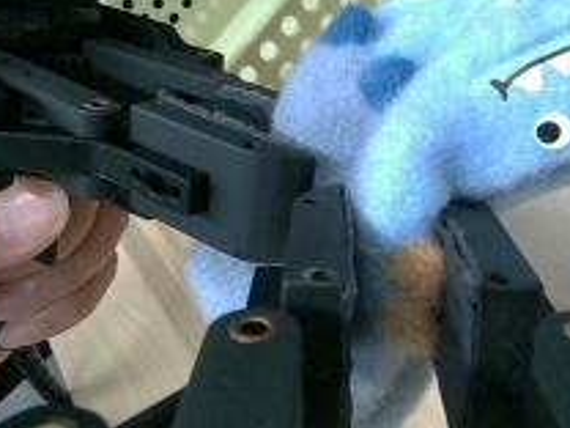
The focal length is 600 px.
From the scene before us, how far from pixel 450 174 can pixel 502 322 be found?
29mm

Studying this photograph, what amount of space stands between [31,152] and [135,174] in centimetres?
2.3

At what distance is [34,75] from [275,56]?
0.481 feet

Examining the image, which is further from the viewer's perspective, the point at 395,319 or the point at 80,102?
the point at 80,102

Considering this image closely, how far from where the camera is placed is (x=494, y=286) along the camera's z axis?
0.067 metres

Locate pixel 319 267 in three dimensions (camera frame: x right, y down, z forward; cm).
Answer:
(0.4, 0.6, 7.2)

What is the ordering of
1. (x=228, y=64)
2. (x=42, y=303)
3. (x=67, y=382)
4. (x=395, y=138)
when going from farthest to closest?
1. (x=67, y=382)
2. (x=228, y=64)
3. (x=42, y=303)
4. (x=395, y=138)

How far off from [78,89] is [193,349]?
0.199m

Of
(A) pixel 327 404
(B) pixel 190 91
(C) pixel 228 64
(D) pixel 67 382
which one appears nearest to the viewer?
(A) pixel 327 404

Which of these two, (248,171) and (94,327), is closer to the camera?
(248,171)

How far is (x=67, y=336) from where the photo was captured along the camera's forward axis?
0.394m

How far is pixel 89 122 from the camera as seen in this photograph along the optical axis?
0.127 m

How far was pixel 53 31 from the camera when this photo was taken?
0.169 m

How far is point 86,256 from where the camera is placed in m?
0.206

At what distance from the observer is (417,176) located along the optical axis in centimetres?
8.8

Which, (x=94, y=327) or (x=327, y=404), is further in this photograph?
(x=94, y=327)

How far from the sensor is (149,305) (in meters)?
0.353

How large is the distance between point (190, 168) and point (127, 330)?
10.06 inches

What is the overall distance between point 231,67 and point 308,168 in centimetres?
16.6

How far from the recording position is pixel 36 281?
20.0 cm

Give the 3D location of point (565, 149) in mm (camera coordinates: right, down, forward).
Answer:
(40, -9, 83)

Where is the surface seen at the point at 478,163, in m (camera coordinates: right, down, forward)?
(0.029, -0.008, 0.089)

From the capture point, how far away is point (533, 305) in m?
0.066
